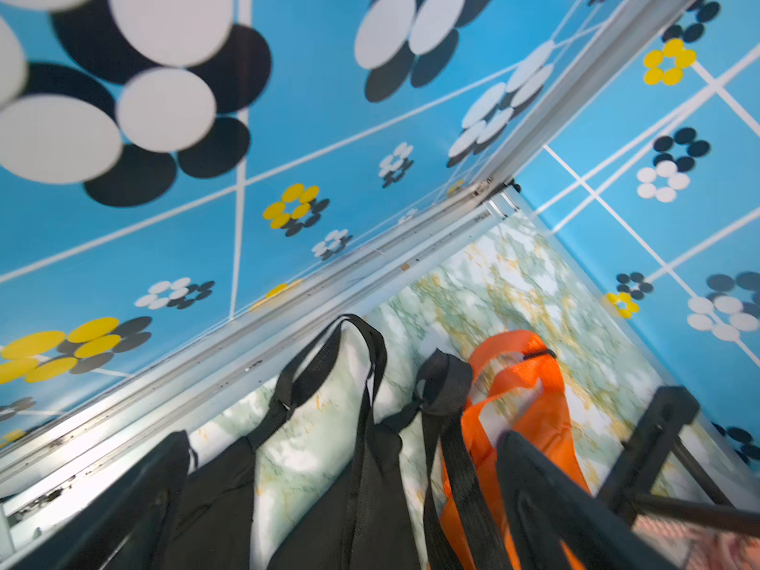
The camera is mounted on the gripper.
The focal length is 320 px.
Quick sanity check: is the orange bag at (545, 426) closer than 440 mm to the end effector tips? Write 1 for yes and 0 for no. 1
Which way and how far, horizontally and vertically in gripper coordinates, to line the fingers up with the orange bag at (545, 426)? 206 mm to the right and 186 mm down
